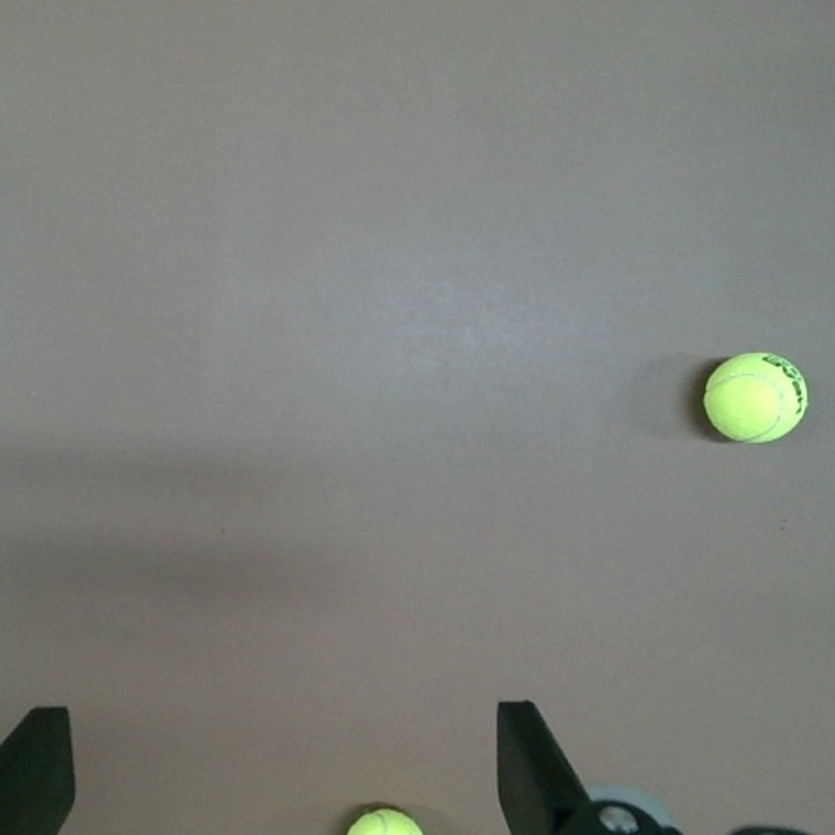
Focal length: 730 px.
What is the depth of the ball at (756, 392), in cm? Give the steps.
Real size ≈ 6.3 cm
Edge pixels: (756, 353), (756, 441)
Apparent size = 441 - 353 = 88 px
Distance = focal length × real size / apparent size = 730 × 6.3 / 88 = 52.3 cm
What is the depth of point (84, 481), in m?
0.565
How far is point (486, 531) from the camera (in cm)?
57.0
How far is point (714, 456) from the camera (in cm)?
56.2
